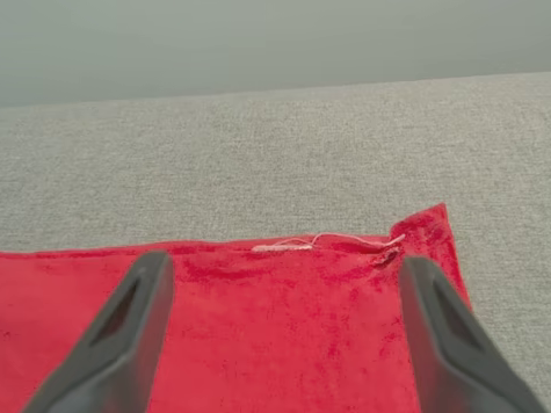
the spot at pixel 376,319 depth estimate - 8.7 in
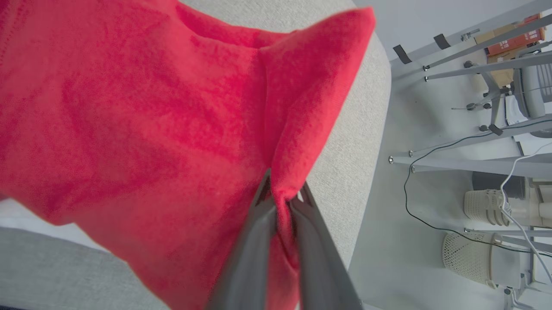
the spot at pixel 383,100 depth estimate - 12.7 in
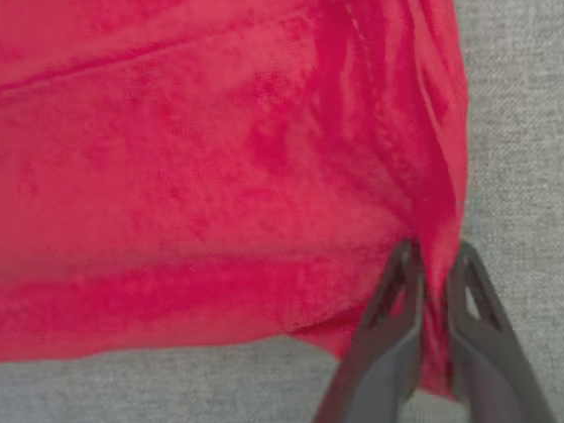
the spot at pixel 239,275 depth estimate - 4.7 in
